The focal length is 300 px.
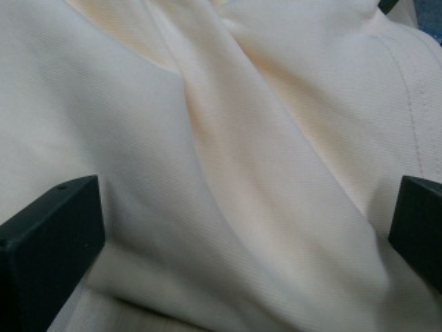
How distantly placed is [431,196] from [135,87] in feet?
0.272

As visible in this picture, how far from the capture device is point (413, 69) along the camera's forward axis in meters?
0.099

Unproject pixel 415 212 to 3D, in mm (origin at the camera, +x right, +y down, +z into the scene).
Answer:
(50, 12, 77)

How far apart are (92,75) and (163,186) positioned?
0.130 ft

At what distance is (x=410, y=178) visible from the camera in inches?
3.09

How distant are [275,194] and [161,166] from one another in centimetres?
3.4

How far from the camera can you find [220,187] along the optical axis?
0.090 meters

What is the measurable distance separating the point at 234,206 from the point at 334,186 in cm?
3.0

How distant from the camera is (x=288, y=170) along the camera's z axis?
88 millimetres

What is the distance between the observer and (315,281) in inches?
3.27

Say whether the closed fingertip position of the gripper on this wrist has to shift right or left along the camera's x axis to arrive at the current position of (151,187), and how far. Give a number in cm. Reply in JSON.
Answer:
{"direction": "left", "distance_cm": 2.9}

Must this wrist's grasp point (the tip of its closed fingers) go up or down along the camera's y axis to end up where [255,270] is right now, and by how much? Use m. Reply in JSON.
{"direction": "down", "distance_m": 0.020}

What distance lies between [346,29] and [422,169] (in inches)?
2.08

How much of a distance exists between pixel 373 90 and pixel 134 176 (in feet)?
0.257

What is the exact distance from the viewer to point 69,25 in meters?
0.091

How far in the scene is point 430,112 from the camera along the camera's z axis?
9.4 centimetres

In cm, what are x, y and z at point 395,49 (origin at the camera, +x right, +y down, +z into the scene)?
(6.0, -4.0, 10.2)

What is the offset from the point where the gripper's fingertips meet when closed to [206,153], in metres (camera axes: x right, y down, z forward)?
(-0.014, -0.012, -0.021)

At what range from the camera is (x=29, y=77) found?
3.64 inches

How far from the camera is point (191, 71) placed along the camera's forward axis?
0.096m

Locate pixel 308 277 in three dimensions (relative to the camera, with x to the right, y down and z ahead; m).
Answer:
(0.024, 0.031, 0.083)

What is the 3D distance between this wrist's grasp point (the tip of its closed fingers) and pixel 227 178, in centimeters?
2.4
